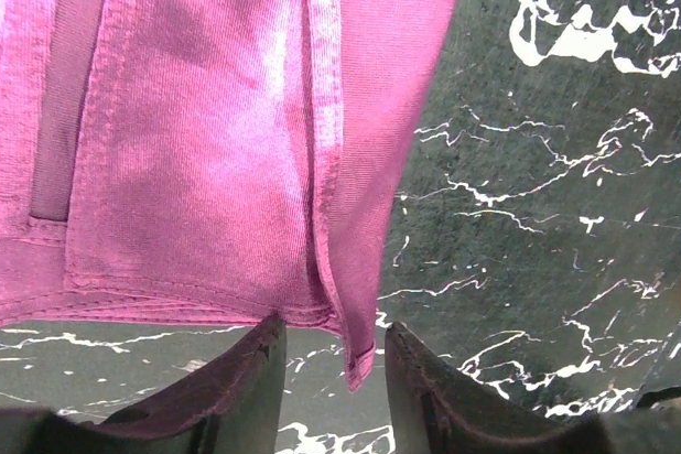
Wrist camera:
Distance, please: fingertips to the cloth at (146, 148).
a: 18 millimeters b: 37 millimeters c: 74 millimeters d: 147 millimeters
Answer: c
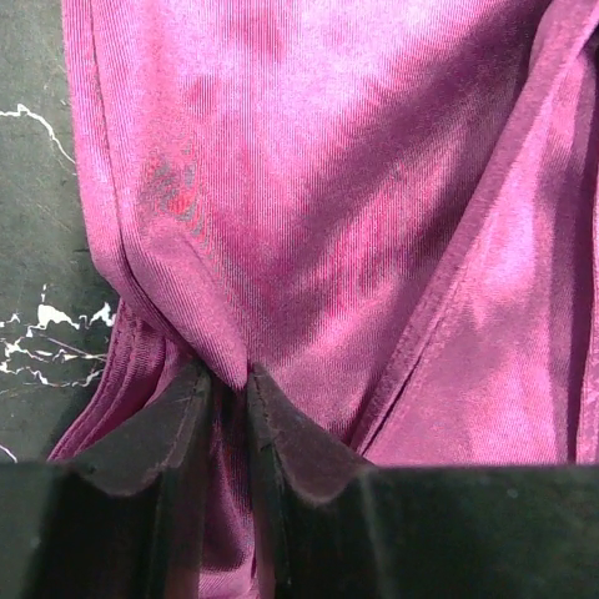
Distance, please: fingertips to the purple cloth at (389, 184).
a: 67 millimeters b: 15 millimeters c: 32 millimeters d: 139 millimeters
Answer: a
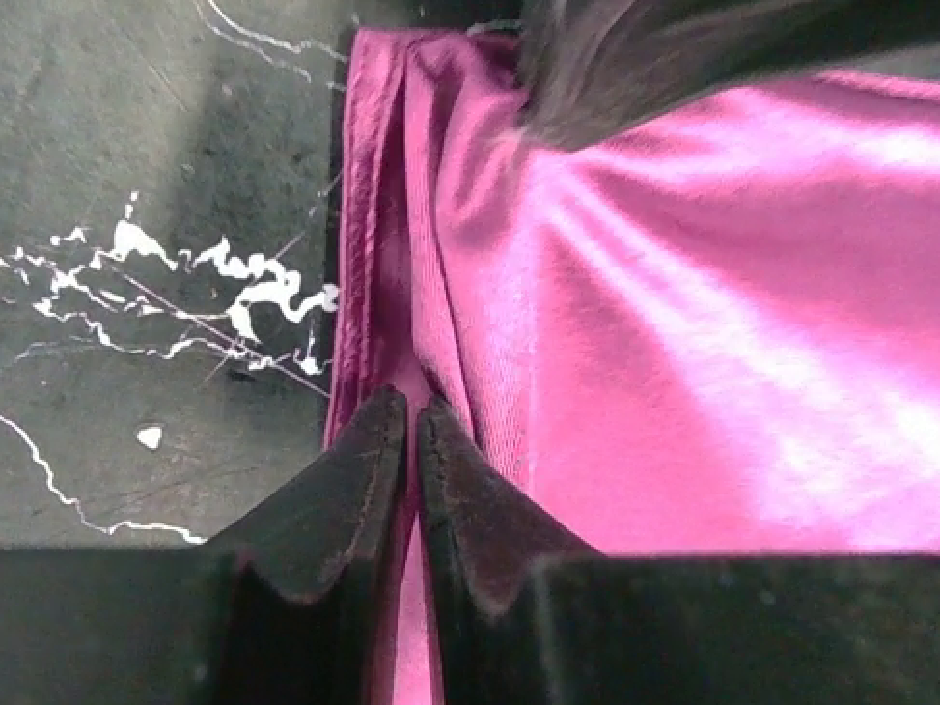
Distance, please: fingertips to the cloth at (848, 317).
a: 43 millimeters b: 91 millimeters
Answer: b
